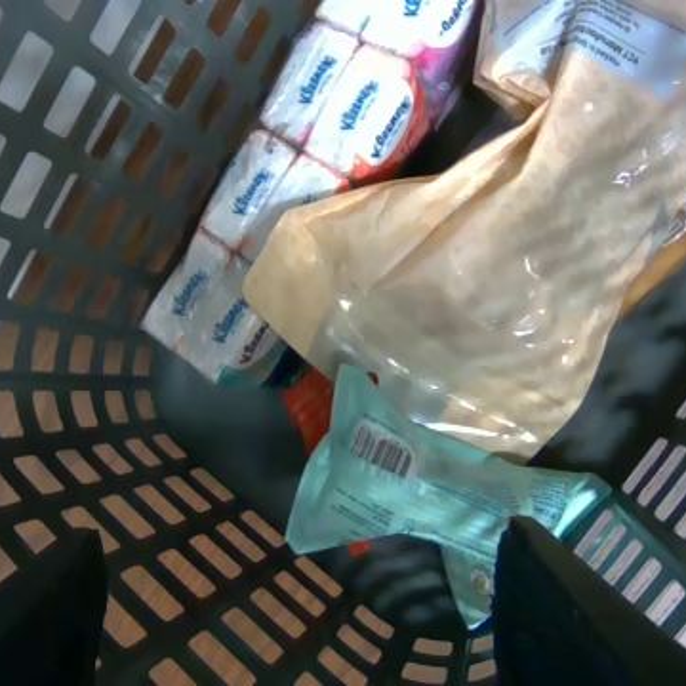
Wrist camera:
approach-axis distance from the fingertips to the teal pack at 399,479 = 10 cm
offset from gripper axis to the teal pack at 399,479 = 5 cm right, then 7 cm down
